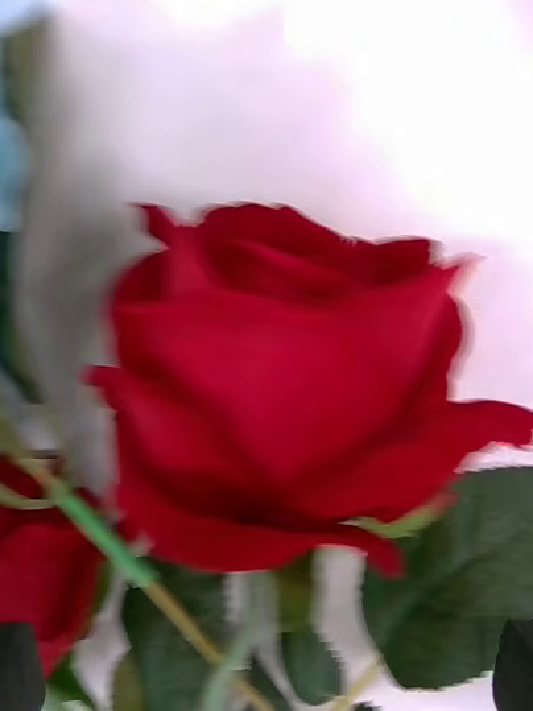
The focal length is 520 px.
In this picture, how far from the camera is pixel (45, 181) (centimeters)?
14.9 centimeters
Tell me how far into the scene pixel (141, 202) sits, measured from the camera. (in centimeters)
14.2 centimeters
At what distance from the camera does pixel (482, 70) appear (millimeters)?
116 millimeters
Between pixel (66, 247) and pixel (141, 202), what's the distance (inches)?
1.1 inches
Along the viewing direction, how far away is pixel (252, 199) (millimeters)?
135 millimeters
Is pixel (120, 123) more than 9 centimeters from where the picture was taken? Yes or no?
Yes
